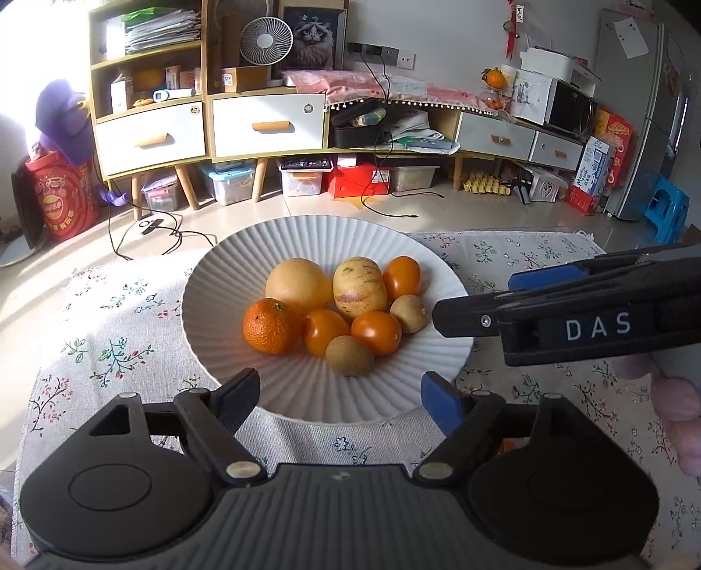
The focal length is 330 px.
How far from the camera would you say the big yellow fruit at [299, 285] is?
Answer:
about 0.224 metres
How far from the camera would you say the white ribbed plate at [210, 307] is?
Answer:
about 0.212 metres
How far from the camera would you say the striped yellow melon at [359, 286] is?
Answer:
about 0.220 metres
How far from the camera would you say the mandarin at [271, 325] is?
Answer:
about 0.191 metres
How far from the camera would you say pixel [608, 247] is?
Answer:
about 1.202 metres
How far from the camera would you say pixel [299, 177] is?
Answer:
about 1.089 metres
